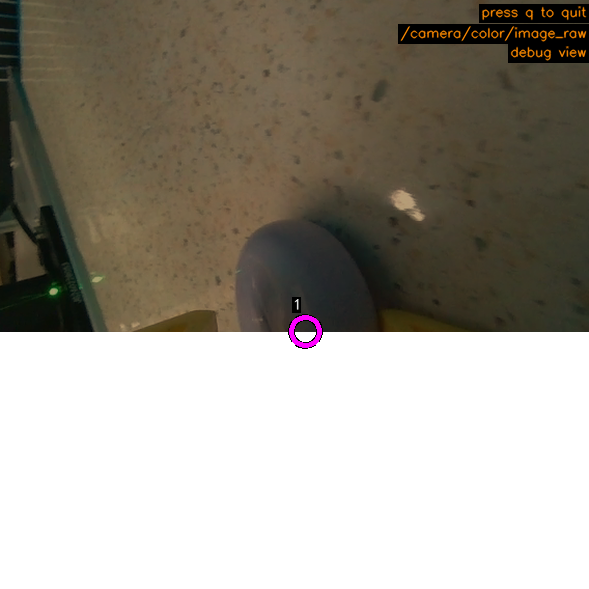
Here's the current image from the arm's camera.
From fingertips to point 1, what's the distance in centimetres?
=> 0.7 centimeters
